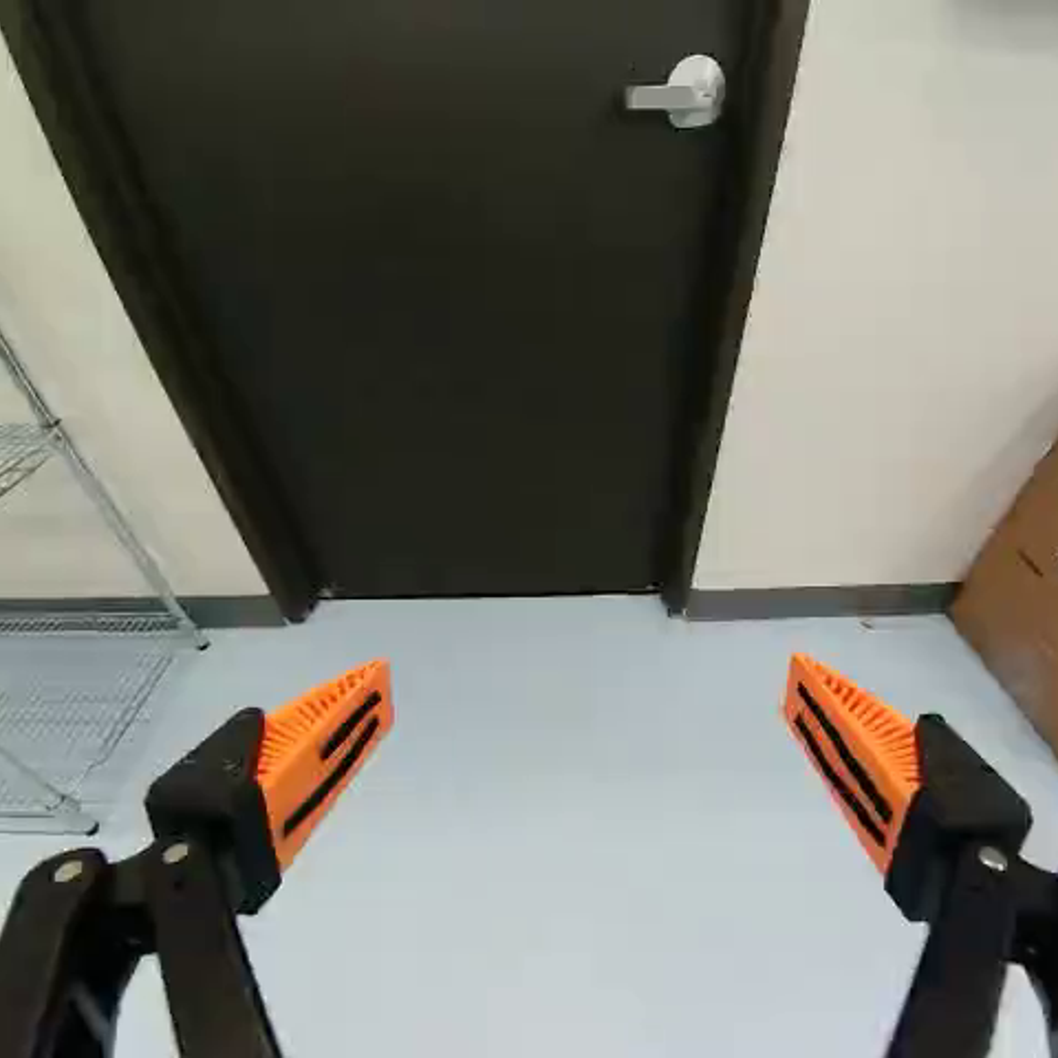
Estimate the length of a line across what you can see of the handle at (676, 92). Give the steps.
Actual size ~ 13.0 cm
Edge pixels: (624, 92), (724, 92)
Size in pixels = 724 - 624 = 100 px
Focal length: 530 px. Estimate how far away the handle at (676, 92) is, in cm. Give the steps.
Distance = focal length * actual size / size in pixels = 530 * 13.0 / 100 = 68.9 cm
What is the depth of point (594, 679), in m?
1.12
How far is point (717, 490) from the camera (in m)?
1.10
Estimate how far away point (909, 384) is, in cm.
94.9
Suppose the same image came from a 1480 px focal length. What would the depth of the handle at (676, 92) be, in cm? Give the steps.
Distance = focal length * actual size / size in pixels = 1480 * 13.0 / 100 = 192.4 cm
